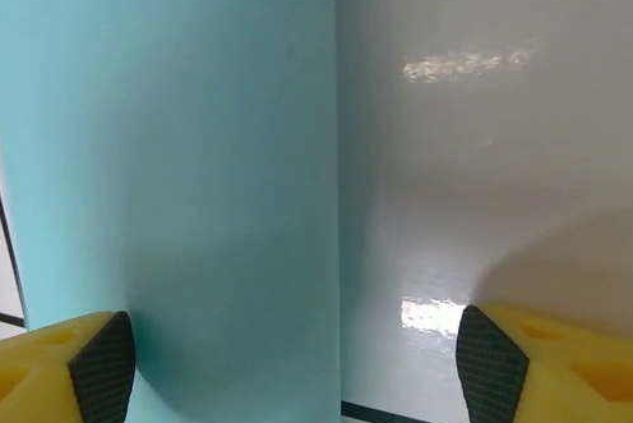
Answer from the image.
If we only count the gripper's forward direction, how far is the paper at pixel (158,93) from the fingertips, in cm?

Approximately 1.8 cm

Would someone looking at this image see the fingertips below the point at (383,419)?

No

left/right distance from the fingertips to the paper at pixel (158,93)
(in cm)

Left by 2.5 cm

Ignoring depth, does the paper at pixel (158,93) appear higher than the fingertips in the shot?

Yes

